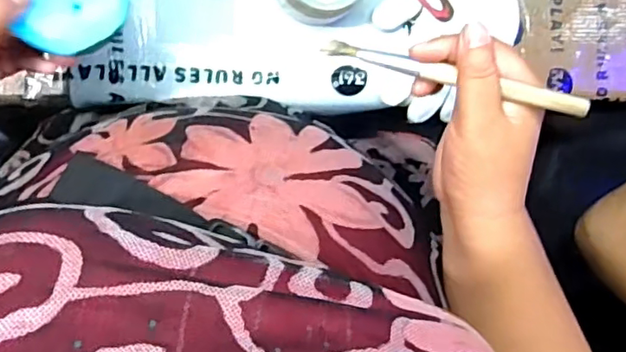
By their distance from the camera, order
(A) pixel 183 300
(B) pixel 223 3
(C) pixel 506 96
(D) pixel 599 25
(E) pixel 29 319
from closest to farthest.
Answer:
(E) pixel 29 319 < (A) pixel 183 300 < (C) pixel 506 96 < (B) pixel 223 3 < (D) pixel 599 25

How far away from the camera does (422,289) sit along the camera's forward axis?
1.183ft

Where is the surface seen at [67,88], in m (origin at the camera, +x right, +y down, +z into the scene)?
(-0.210, -0.076, 0.487)

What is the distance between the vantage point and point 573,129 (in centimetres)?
72.8

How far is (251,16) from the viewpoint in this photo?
0.506 meters

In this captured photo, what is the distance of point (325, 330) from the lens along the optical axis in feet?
0.787

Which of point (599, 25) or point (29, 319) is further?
point (599, 25)

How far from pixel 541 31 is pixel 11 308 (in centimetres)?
52.1

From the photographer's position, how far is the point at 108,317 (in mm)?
211

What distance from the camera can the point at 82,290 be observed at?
21.2 cm

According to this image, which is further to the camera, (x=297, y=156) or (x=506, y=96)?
(x=297, y=156)

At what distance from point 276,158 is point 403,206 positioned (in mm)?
98

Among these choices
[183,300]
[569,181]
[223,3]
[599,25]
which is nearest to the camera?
[183,300]

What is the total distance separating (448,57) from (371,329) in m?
0.160

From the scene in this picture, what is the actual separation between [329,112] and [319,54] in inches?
2.10

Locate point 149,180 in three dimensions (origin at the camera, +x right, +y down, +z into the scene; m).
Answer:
(-0.093, 0.002, 0.328)

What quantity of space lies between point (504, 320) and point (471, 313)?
0.071 ft

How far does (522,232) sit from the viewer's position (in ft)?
1.116

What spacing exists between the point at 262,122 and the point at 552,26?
343 millimetres

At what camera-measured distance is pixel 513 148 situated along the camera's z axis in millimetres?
320

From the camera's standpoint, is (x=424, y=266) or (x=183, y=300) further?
(x=424, y=266)

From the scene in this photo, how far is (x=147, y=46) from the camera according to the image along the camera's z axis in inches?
19.43

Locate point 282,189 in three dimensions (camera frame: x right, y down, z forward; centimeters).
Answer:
(-1.8, 0.8, 33.7)
